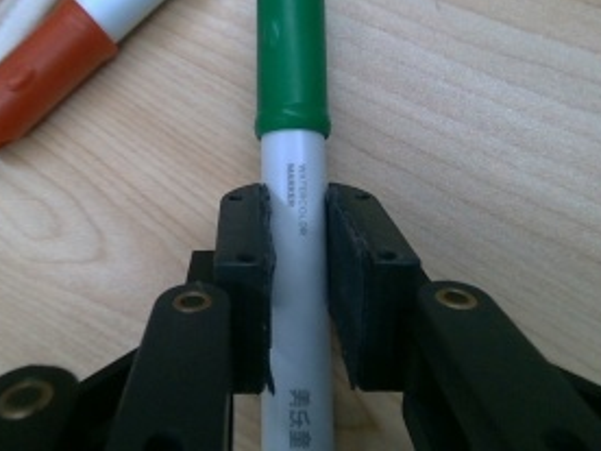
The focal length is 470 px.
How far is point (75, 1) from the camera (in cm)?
11.8
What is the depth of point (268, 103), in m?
0.092
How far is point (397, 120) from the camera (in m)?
0.117
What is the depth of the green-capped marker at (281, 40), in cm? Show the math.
Physical size ≈ 1.4 cm
Endpoints: (257, 41), (324, 39)
Size in pixels = √((324 − 257)² + (41 − 39)²) = 67 px
Depth = focal length × physical size ÷ size in pixels = 470 × 1.4 ÷ 67 = 9.8 cm
